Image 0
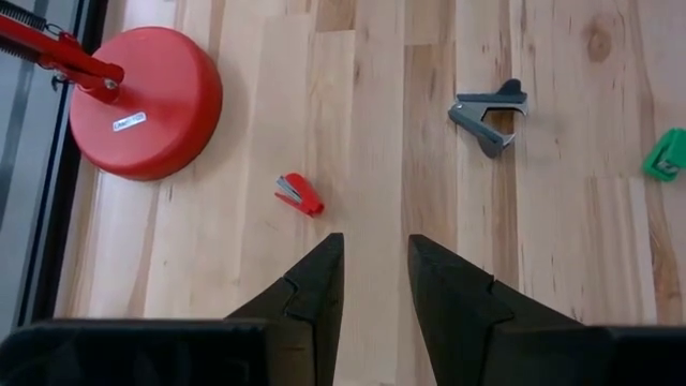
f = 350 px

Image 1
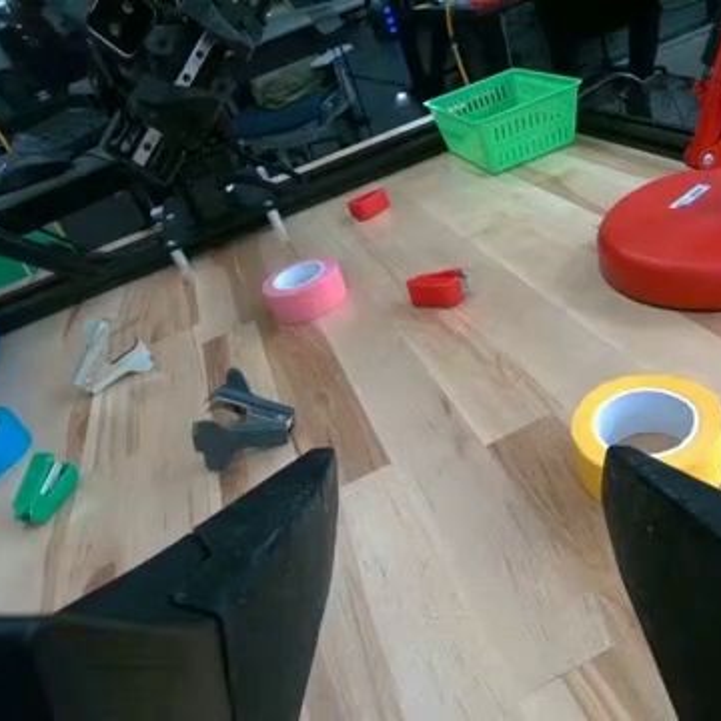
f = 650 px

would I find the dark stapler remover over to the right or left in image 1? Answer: left
